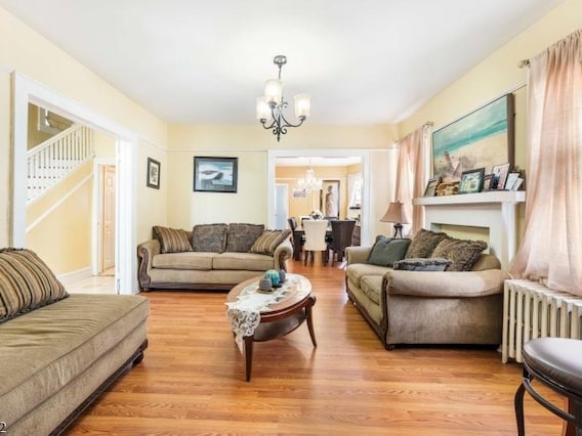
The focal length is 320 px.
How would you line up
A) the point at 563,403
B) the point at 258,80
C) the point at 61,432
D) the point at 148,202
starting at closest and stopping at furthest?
the point at 61,432
the point at 563,403
the point at 258,80
the point at 148,202

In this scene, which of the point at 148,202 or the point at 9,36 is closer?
the point at 9,36

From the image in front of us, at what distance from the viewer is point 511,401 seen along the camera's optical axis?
2003 mm

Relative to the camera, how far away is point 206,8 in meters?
2.31

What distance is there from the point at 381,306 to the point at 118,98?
385 cm

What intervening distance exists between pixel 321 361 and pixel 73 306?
5.84ft

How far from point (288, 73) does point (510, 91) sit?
81.1 inches

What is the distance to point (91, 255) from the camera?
213 inches

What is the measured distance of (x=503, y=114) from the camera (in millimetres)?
2907

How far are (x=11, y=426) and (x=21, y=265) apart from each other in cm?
117

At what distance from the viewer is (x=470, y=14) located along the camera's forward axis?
243cm

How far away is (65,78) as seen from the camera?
9.67ft

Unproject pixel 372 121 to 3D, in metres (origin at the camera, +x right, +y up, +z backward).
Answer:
(1.34, 1.61, -5.38)

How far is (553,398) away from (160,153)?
215 inches

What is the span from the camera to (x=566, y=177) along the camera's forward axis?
2157 mm

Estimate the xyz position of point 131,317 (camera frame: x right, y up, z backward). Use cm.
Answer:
(-109, -68, -214)

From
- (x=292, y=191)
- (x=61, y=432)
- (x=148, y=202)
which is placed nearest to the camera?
(x=61, y=432)

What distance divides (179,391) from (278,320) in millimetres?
800

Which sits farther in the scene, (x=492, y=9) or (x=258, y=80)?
(x=258, y=80)

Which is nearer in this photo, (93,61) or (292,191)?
(93,61)

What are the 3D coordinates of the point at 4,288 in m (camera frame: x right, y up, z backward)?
(-1.69, -0.41, -1.82)

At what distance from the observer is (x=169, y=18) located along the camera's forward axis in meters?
2.42

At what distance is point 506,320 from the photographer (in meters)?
2.51
